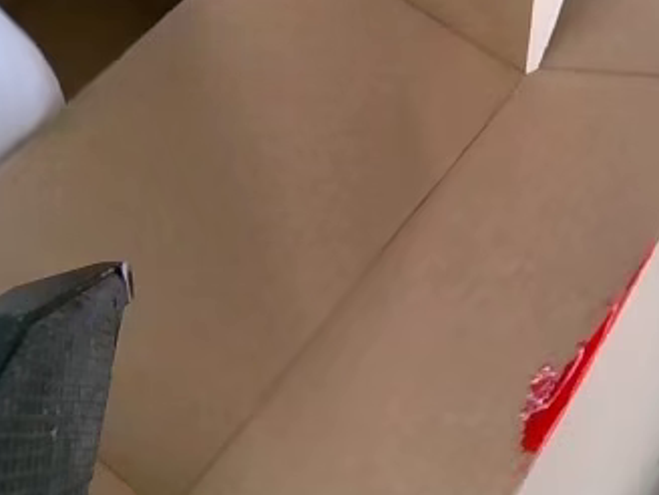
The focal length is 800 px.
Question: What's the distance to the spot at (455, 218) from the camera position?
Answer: 22.6 centimeters.

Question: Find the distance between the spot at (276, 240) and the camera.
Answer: 22.9 centimeters.

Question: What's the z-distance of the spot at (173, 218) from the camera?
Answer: 22.4 centimeters.

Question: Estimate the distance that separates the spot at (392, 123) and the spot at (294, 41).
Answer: 4.0 centimeters.

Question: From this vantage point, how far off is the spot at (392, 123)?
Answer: 24.7 centimeters.

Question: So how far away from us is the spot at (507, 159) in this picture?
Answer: 23.1 centimeters.

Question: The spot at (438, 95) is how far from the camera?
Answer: 25.2 centimeters.

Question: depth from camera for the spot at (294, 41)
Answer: 24.7 centimeters.

